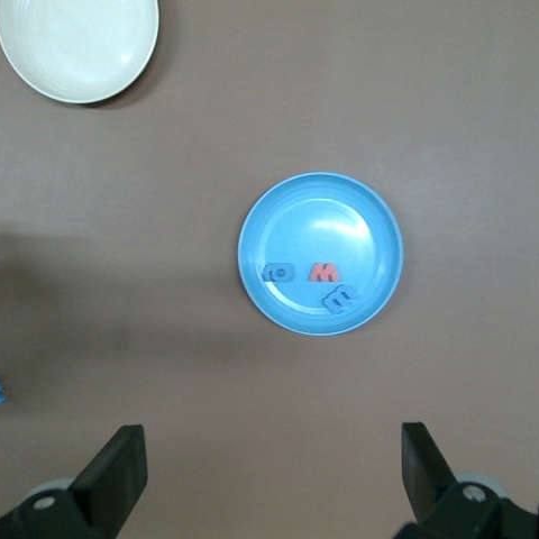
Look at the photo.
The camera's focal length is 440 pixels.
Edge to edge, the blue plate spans one hundred ninety-nine millimetres.
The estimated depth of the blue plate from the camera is five hundred forty-one millimetres.
